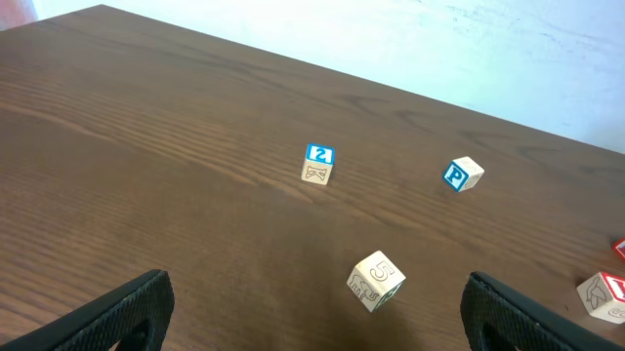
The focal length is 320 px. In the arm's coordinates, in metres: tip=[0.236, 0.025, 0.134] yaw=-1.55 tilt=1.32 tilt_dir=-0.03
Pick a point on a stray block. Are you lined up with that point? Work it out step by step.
Stray block: at (602, 289)
Spot straight below the gripper: below the image
Error right in the image ≈ 0.288 m
Error up in the image ≈ 0.099 m
Image right, in the arm's axes = (cos(yaw), sin(yaw)) = (cos(-1.55), sin(-1.55)) = (0.021, -1.000)
Image up, in the arm's axes = (-sin(yaw), cos(yaw)) = (1.000, 0.021)
Move = error right · image right + error up · image up = 0.288 · (0.021, -1.000) + 0.099 · (1.000, 0.021) = (0.105, -0.286) m
Goal = tip + move = (0.236, 0.025) + (0.105, -0.286) = (0.341, -0.261) m
Length of the move = √(0.105² + (-0.286)²) = 0.305 m
Lined up (within 0.02 m)? 0.305 ≥ 0.02, so no
